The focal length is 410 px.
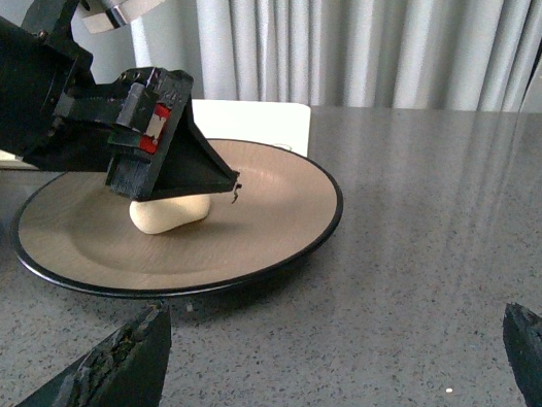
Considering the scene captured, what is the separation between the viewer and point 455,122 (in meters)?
0.661

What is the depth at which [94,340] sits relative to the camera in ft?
0.813

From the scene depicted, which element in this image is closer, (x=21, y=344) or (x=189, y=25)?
(x=21, y=344)

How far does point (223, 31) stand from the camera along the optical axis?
68.0 centimetres

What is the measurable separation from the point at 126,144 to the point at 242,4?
52.7 cm

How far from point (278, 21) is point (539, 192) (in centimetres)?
46.4

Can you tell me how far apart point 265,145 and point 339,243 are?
0.121 metres

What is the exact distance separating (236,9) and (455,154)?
1.328 feet

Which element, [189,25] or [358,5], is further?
[189,25]

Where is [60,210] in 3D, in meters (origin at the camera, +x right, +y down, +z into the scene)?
(-0.150, 0.006, 0.301)

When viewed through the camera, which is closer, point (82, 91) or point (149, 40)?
point (82, 91)

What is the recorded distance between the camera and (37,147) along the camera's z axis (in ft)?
0.746

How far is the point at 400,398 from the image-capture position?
20.5cm

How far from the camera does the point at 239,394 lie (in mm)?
211

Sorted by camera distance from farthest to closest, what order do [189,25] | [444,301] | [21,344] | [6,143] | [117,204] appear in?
[189,25]
[117,204]
[444,301]
[21,344]
[6,143]

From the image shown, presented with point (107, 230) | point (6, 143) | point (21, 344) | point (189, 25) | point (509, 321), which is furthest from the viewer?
point (189, 25)

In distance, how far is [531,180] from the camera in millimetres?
449

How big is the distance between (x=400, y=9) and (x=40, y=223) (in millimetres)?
630

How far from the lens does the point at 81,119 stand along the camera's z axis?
0.210 meters

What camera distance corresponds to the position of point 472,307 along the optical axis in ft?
0.871

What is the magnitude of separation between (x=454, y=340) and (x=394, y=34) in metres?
0.592

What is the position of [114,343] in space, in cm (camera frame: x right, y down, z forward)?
(-3.1, 2.8, 8.2)

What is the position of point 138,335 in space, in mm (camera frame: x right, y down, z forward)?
(-27, 27, 85)
